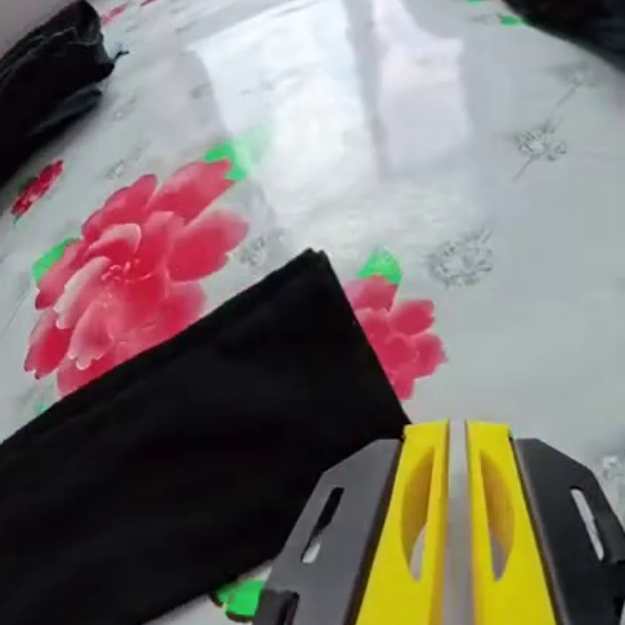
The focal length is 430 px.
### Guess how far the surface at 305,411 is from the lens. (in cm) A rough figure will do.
approximately 22 cm

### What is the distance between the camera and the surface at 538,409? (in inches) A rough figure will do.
approximately 7 in

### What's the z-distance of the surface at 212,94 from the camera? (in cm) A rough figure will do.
approximately 47 cm

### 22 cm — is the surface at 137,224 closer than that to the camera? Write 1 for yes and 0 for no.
0

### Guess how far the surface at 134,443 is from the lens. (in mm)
approximately 247 mm

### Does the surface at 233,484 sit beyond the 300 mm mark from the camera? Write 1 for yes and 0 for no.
0

